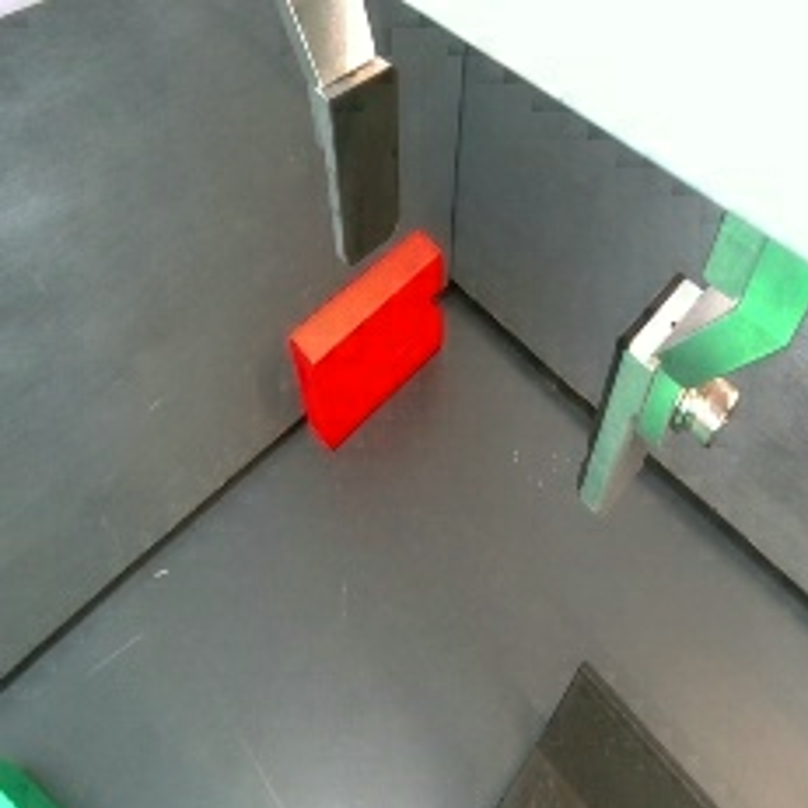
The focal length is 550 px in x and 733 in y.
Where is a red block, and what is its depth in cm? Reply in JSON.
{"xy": [372, 337], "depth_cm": 33.0}
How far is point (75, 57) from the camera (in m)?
0.28
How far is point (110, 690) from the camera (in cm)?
28.3
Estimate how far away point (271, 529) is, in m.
0.33
